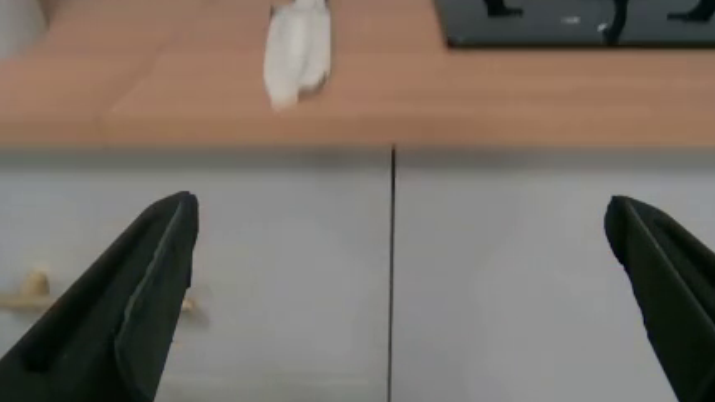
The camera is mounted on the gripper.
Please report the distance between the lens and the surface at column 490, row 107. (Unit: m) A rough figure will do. 0.30 m from the camera.
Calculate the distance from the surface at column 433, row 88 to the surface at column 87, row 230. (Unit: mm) About 249 mm.
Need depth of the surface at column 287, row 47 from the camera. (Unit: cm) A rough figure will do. It's roughly 29 cm from the lens.
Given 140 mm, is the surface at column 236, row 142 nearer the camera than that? No
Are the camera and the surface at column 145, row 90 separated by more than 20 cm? Yes
